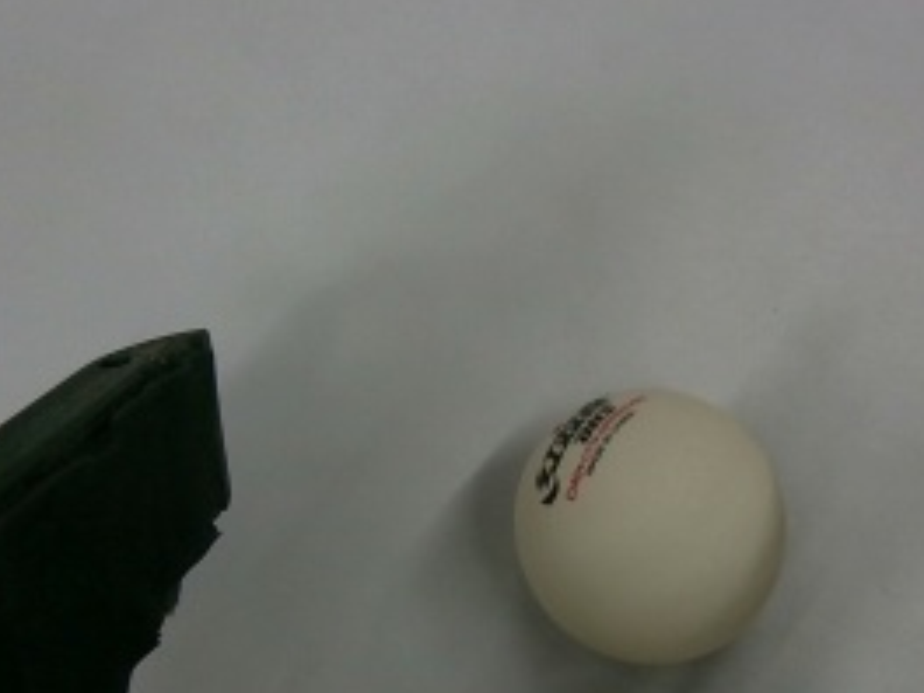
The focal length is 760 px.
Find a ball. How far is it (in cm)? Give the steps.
Pixel: (649, 523)
Edge pixels: (649, 390), (649, 663)
Span in the image = 663 - 390 = 273 px
Actual span ~ 3.8 cm
Distance = focal length * actual span / span in the image = 760 * 3.8 / 273 = 10.6 cm
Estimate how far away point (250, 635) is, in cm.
12.9
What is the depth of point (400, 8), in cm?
17.6
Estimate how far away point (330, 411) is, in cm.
14.3
